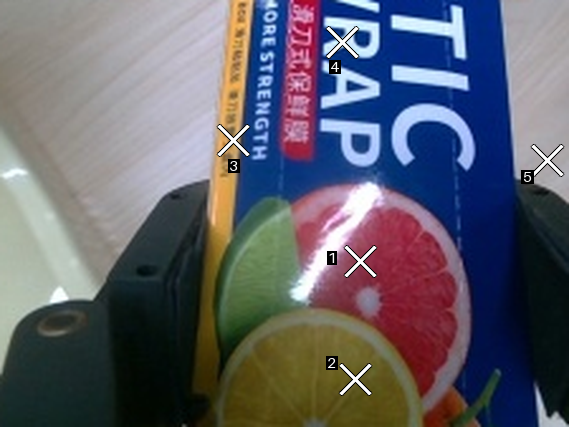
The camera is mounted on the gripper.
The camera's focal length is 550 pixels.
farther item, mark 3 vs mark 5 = Mark 5.
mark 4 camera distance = 3.9 in.
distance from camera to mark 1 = 3.3 in.
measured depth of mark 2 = 3.1 in.
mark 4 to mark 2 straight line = 2.3 in.
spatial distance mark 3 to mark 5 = 12.4 in.
